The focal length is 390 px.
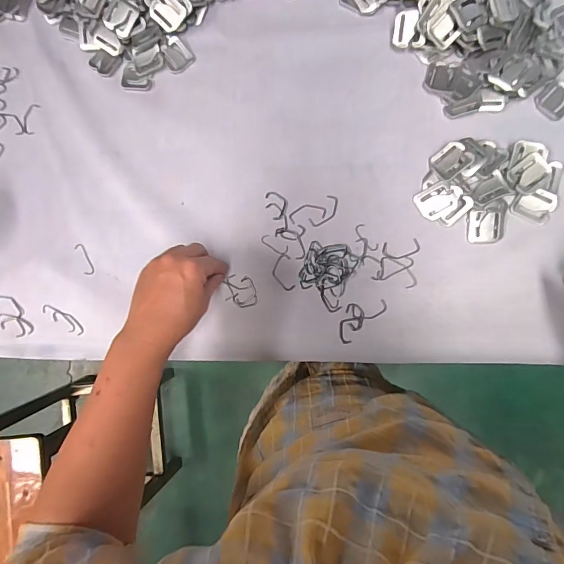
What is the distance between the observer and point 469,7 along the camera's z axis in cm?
41.4

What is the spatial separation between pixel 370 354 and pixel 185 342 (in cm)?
21.0

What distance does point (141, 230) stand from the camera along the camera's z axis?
1.537ft

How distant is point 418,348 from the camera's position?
44.1 centimetres

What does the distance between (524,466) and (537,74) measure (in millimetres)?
1076

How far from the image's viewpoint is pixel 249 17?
471mm

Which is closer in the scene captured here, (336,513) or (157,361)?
(336,513)

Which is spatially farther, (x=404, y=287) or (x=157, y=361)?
(x=404, y=287)

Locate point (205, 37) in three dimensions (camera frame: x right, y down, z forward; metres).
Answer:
(-0.097, -0.304, 0.475)

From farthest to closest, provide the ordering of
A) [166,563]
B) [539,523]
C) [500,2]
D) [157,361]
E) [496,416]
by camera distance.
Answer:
[496,416], [500,2], [157,361], [539,523], [166,563]

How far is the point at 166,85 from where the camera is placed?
47.5 cm

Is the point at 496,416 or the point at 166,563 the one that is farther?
the point at 496,416

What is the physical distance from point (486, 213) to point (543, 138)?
10.4 centimetres

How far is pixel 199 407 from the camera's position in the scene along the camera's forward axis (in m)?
1.216

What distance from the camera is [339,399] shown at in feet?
1.386

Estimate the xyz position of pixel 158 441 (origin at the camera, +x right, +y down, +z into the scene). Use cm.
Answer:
(-35.3, 45.4, 109.4)

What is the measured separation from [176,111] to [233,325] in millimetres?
275

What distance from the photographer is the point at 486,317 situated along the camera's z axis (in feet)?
1.439

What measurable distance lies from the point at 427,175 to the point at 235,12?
308 millimetres

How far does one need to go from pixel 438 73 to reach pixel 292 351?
35.8 centimetres

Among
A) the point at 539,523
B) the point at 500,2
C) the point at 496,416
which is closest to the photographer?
the point at 539,523

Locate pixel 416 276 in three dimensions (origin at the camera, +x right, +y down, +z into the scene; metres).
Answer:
(0.150, -0.006, 0.446)

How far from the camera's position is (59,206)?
48.0 centimetres
